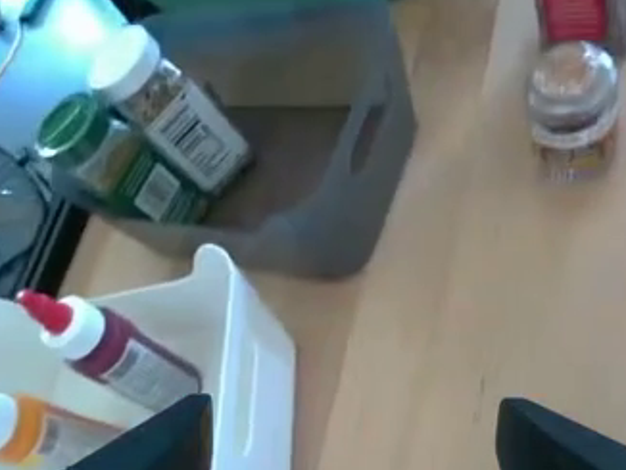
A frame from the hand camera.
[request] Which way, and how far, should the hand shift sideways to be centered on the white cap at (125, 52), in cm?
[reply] 10.5 cm to the left
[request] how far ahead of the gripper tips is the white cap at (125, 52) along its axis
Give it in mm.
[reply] 274 mm
